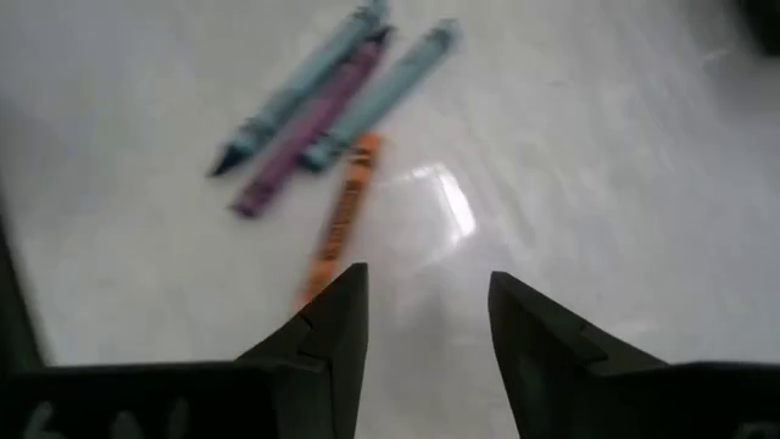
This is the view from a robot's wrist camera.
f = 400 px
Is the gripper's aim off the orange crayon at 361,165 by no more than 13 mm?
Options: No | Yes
No

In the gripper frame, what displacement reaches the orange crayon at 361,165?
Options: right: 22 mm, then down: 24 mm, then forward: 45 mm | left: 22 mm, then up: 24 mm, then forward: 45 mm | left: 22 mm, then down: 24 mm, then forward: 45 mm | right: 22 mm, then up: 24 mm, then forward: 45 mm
left: 22 mm, then up: 24 mm, then forward: 45 mm

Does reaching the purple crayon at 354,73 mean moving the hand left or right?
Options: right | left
left

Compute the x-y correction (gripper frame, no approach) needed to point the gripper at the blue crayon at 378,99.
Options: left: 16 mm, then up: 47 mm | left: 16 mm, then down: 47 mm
left: 16 mm, then up: 47 mm

